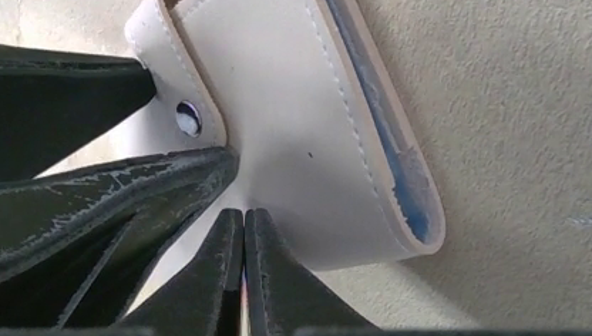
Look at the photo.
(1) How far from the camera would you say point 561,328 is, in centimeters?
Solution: 12.4 cm
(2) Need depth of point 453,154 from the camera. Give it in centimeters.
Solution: 12.7 cm
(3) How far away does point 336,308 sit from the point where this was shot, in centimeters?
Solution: 8.8 cm
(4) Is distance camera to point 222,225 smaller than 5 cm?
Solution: No
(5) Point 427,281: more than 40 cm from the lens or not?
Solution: No
